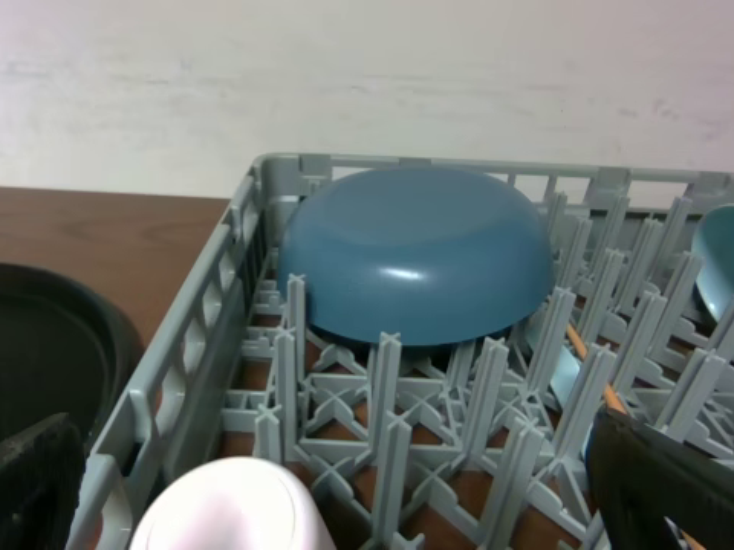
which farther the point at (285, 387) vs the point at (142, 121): point at (142, 121)
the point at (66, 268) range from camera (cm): 45.2
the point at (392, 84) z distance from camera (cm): 54.3
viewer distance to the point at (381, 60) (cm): 53.1
